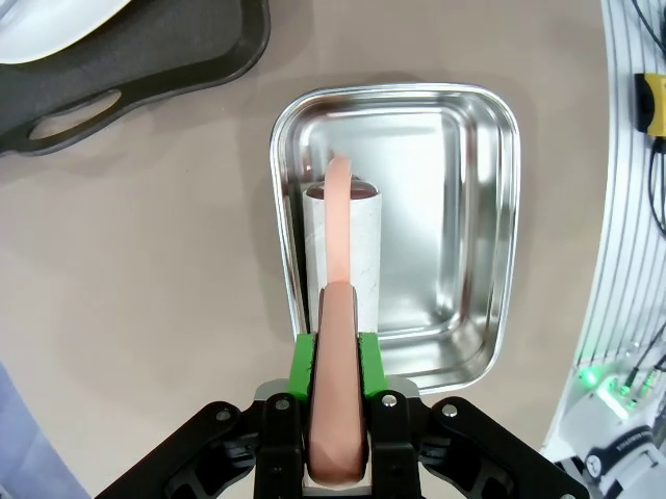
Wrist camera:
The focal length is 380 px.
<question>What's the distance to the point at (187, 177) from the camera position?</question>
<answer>0.233 m.</answer>
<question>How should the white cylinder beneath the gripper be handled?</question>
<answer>Grip it gently and evenly.</answer>
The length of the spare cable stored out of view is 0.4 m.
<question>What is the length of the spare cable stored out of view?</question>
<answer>The spare cable is 0.4 m long.</answer>
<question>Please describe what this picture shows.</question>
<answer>A robotic gripper with pinkish fingers and green parts is positioned over a white cylinder in a rectangular metal tray, with a dark handled object and a white dish at the upper left and some cables at the right.</answer>
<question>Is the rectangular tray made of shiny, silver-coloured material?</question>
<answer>Yes, it is.</answer>
